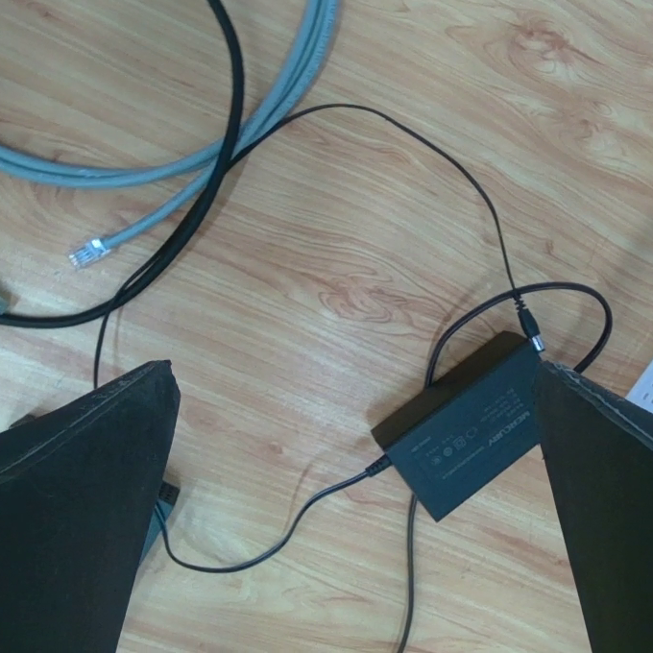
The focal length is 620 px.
Q: How far from the tips of my gripper is the black power-adapter brick @ (460, 430)? Reply in plain English.
A: 218 millimeters away.
